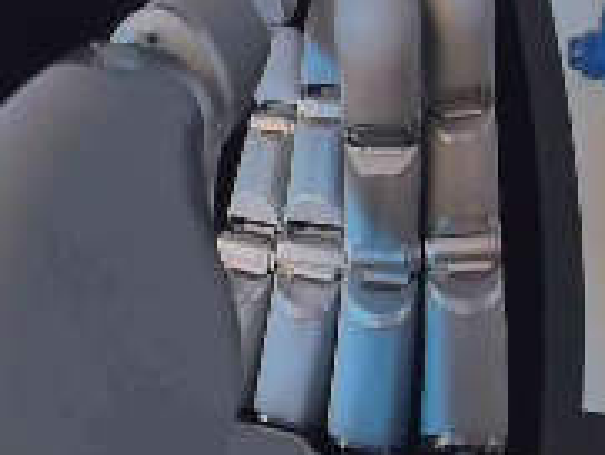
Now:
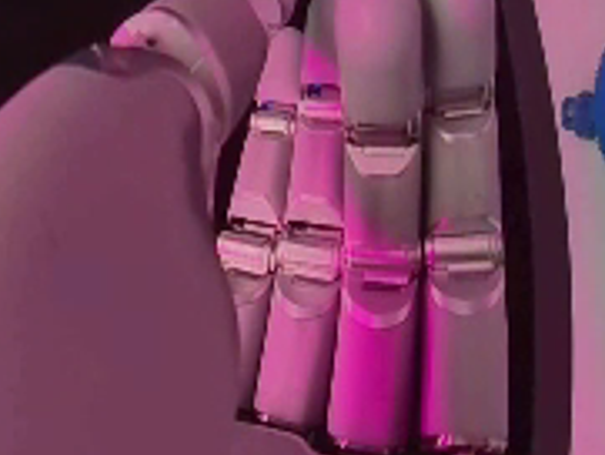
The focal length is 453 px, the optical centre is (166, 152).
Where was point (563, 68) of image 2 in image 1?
[568, 9]
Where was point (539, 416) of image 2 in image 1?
[552, 362]
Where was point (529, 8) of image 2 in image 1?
out of view
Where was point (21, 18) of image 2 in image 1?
out of view
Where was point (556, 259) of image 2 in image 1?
[565, 202]
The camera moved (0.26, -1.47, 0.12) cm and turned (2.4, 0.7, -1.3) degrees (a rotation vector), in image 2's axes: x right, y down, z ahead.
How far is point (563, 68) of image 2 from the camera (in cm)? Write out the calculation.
Match in image 1: (568, 9)
Lens distortion: too large to triangulate
Estimated depth ≈ 22.5 cm
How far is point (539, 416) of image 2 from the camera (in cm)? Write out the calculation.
Match in image 1: (552, 362)
Lens distortion: too large to triangulate
Estimated depth ≈ 23.3 cm
